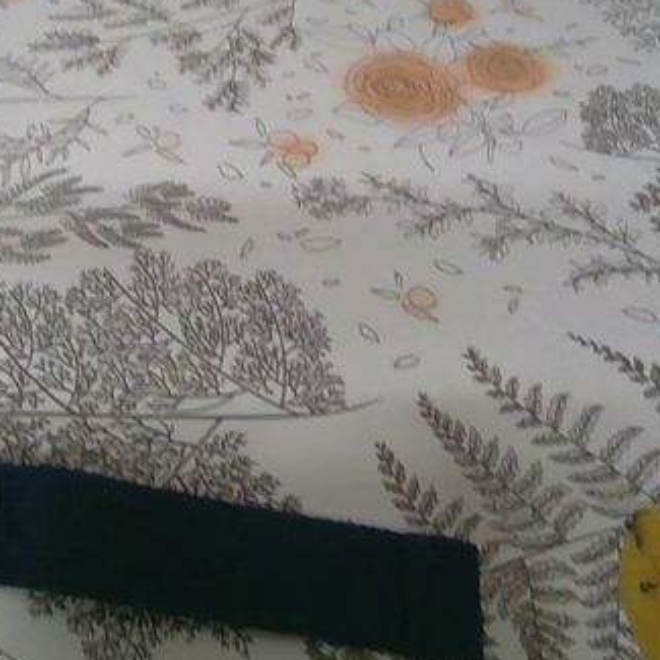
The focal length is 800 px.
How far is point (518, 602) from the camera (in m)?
0.162
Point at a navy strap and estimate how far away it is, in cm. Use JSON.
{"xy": [45, 529], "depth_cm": 16.0}
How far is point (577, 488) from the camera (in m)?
0.179
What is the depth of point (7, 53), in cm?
28.1
